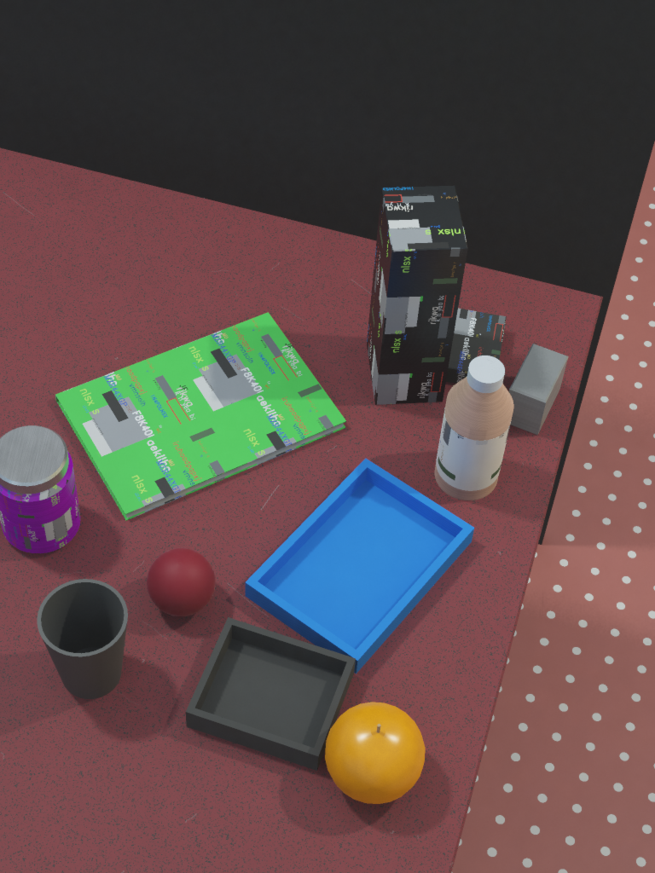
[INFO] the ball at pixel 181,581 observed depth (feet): 4.1
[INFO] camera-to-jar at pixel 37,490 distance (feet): 4.1
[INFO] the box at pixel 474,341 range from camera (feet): 4.8
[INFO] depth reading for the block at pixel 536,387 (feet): 4.5
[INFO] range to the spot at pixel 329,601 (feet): 4.2
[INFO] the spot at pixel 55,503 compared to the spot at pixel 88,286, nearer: spot at pixel 55,503
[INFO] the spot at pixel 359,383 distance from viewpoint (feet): 4.7
